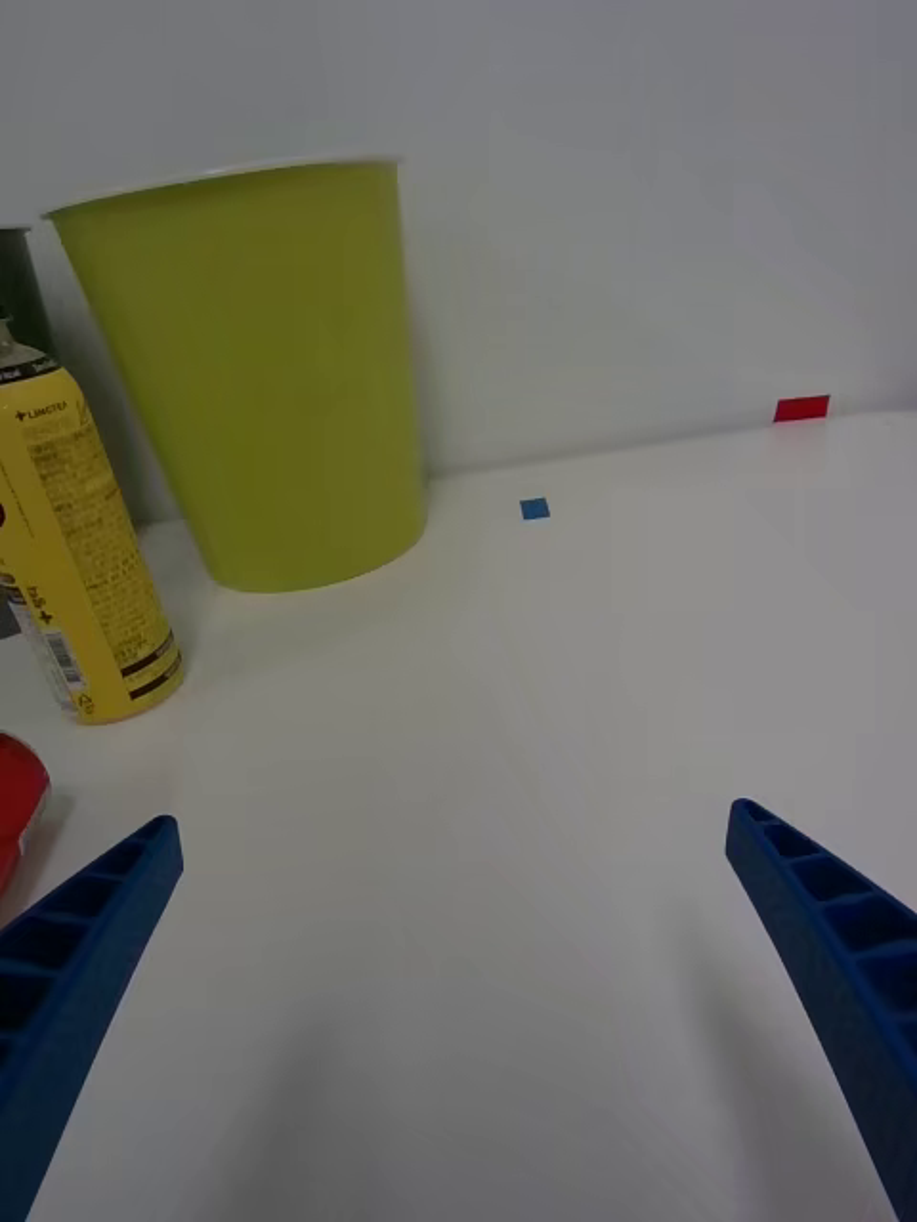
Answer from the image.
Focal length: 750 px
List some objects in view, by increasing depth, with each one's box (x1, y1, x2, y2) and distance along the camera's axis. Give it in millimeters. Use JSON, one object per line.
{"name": "yellow spray can", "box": [0, 309, 181, 724], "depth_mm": 332}
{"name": "green trash bin", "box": [50, 158, 426, 592], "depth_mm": 386}
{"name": "red object", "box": [774, 395, 829, 422], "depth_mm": 617}

